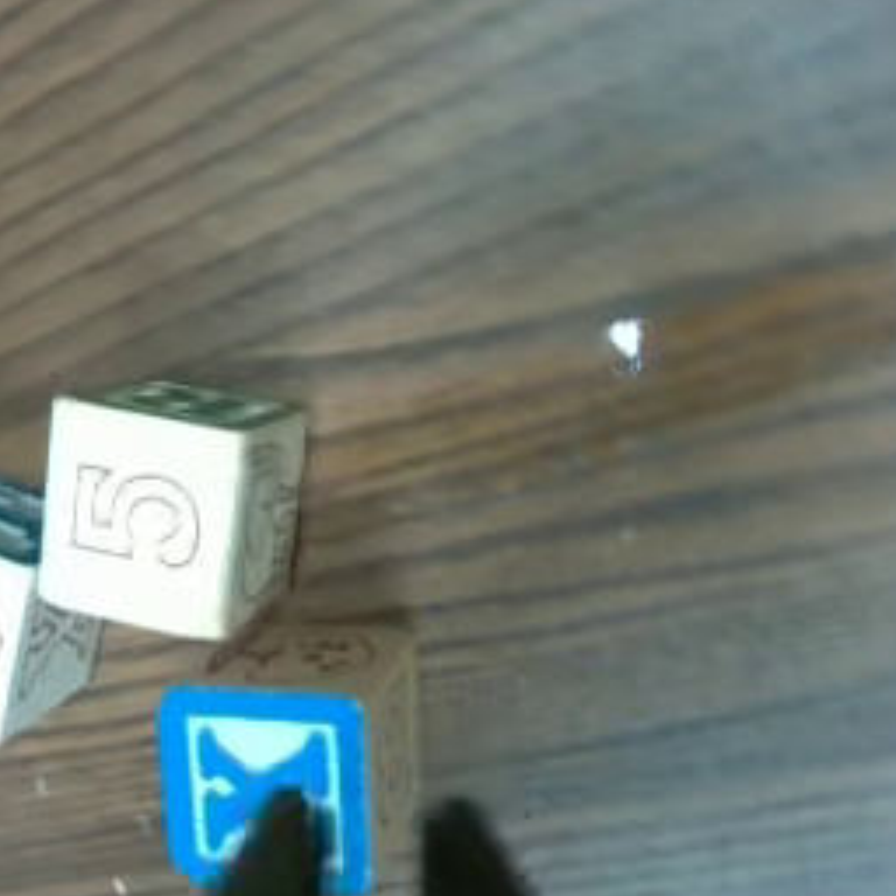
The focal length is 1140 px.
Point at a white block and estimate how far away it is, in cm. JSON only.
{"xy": [169, 519], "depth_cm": 15.8}
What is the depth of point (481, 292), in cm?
17.3
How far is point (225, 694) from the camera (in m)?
0.16
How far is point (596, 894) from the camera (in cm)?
18.3
